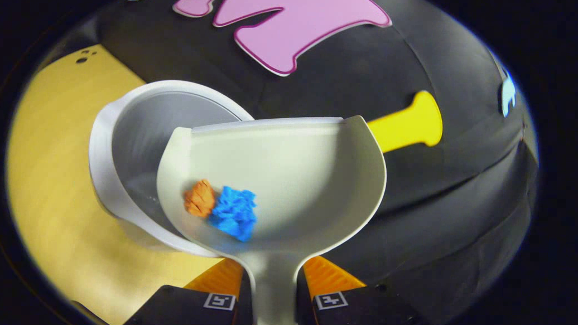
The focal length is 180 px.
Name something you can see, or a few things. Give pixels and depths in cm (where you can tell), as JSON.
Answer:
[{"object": "yellow wood-grain desktop", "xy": [53, 201]}, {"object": "pale dustpan", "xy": [299, 179], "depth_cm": 16.6}, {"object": "crumpled blue scrap", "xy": [234, 219], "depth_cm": 13.9}, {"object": "garbage bin", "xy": [137, 134]}, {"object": "crumpled orange scrap", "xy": [200, 197], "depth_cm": 14.4}]

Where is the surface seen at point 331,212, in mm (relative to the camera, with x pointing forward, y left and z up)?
(150, -38, -50)

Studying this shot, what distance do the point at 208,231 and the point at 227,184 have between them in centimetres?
5.5

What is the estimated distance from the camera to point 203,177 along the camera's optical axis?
0.161m

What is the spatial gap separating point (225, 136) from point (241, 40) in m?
0.236

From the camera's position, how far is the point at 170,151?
0.148 m

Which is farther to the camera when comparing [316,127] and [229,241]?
[316,127]

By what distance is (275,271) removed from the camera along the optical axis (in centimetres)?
9.4

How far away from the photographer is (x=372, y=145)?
0.524 feet

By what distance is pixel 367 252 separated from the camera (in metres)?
0.475

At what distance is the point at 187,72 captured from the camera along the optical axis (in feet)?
0.994

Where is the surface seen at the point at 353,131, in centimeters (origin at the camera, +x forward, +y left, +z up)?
(18.4, -7.1, 3.9)

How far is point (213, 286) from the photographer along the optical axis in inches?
2.79

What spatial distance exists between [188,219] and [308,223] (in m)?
0.104

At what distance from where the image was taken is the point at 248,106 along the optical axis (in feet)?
1.184

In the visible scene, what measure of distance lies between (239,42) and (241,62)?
4.8 cm

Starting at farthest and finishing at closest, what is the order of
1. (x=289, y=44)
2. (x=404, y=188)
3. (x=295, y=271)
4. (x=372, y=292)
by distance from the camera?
(x=404, y=188) → (x=289, y=44) → (x=295, y=271) → (x=372, y=292)

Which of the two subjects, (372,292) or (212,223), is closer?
(372,292)
